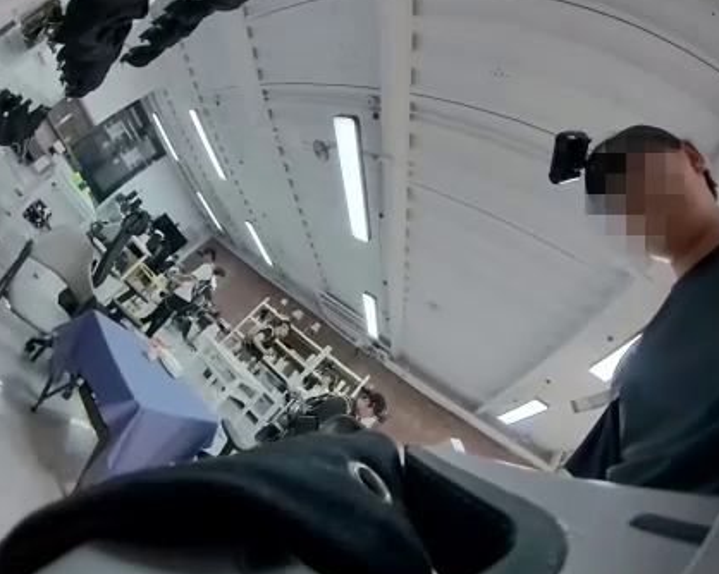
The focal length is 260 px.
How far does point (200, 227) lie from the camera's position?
20.723 ft

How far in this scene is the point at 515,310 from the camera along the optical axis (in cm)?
232.7

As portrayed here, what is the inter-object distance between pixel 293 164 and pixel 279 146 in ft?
1.022

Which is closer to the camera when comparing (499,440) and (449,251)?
(449,251)

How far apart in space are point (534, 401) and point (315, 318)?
440.9 cm

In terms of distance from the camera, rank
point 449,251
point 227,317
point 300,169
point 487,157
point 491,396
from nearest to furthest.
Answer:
point 487,157 < point 449,251 < point 300,169 < point 491,396 < point 227,317

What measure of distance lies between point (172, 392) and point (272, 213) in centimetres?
434.1

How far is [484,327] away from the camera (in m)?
2.864

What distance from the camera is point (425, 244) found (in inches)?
106.26

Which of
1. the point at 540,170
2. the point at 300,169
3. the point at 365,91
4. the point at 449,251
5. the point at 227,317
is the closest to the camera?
the point at 540,170

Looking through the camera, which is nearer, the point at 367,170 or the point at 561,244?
the point at 561,244

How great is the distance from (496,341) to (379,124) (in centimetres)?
267.5

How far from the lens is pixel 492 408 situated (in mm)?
3698

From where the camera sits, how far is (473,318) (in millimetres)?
2907

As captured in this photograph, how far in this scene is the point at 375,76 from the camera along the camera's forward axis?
1736mm

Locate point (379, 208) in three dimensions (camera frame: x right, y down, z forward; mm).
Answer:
(206, -863, 2813)

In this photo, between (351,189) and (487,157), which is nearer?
(487,157)

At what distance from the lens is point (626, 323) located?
4.658 feet

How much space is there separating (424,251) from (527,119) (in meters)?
1.706

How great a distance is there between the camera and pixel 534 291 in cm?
201.3

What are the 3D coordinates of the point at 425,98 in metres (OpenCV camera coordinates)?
(0.434, -1.367, 1.633)

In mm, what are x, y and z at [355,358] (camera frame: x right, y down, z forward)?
(-103, 1429, 5072)

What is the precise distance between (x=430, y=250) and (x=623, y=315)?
190.7 centimetres
